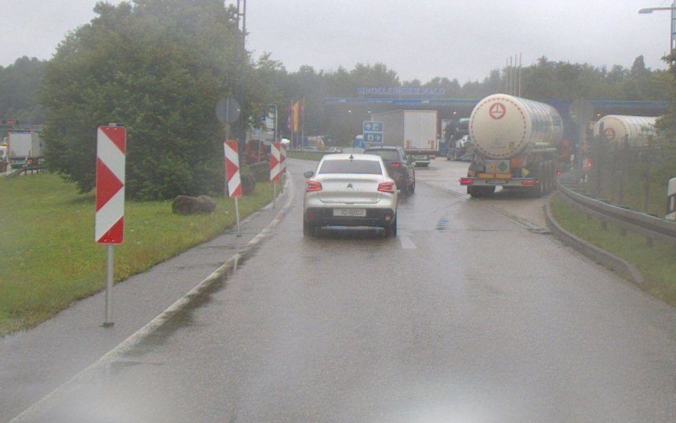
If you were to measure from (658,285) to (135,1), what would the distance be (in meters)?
51.2

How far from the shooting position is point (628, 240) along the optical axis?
679 inches

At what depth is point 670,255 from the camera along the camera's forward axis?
1497 centimetres

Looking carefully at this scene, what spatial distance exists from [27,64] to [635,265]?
8.64 metres

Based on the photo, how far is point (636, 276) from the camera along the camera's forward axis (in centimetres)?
1424

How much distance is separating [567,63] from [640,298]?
23.2 meters

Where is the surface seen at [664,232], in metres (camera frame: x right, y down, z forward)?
(4.47, 0.27, 14.49)

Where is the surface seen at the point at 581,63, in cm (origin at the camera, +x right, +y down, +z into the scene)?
(785, -455, 3430)

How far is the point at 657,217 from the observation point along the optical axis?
16.5 metres

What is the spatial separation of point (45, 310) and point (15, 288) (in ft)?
6.27

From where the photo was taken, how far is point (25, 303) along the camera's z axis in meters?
11.0

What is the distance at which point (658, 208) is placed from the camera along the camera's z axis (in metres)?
14.3

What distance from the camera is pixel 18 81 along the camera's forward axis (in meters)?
9.55

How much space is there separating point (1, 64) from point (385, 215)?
34.7 feet

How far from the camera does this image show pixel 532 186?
34.7m

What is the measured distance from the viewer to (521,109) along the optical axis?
34505mm

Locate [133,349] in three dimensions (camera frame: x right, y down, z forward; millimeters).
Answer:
(-1777, 1146, 9715)

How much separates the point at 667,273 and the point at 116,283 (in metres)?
6.85
